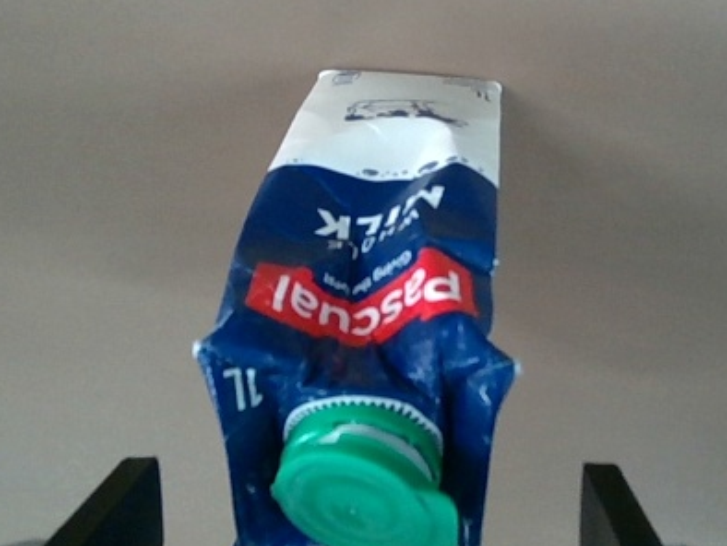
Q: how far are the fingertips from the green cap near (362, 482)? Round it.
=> Estimated at 4 centimeters.
